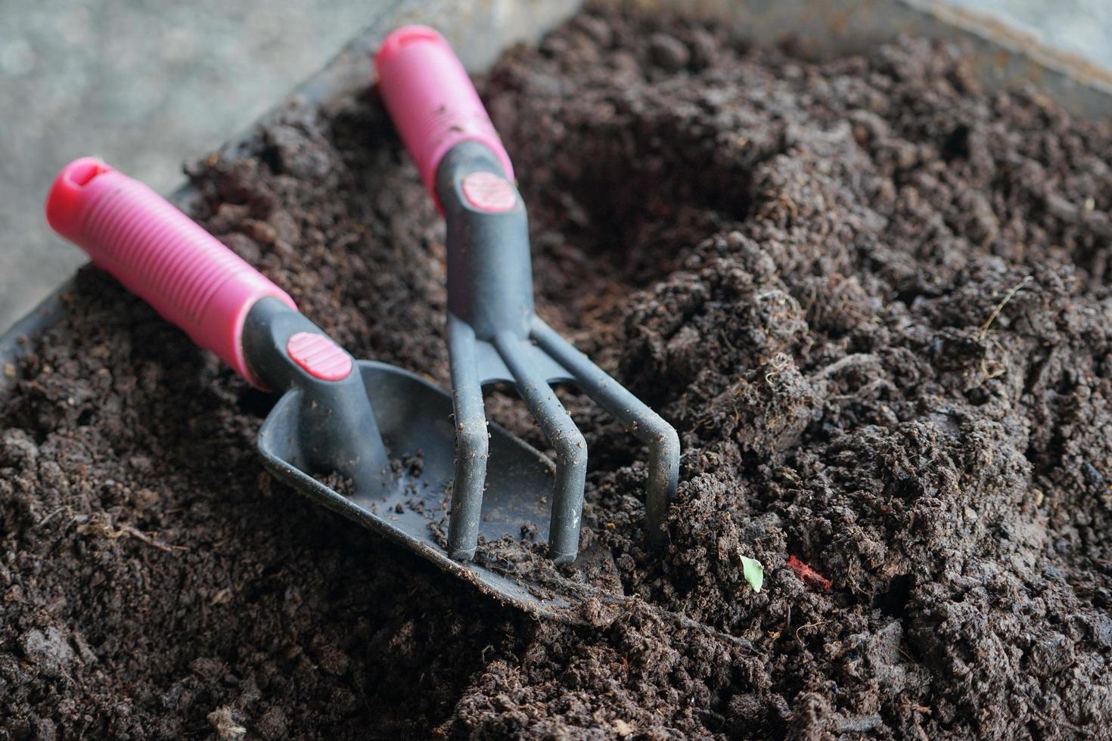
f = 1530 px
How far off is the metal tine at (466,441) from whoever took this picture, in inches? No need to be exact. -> Approximately 19 in
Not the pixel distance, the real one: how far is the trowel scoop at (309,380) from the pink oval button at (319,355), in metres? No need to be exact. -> Approximately 0.01 m
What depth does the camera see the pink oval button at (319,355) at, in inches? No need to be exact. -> Approximately 21 in
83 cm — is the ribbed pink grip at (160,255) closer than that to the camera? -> Yes
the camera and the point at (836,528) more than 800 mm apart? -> No
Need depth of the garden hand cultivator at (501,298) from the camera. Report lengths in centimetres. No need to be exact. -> Approximately 55 cm
